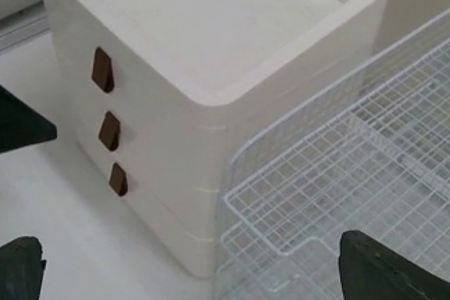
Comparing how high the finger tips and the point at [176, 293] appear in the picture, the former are higher.
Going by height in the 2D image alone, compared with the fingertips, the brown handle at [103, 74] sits higher.
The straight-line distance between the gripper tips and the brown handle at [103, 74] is 34.4 cm.
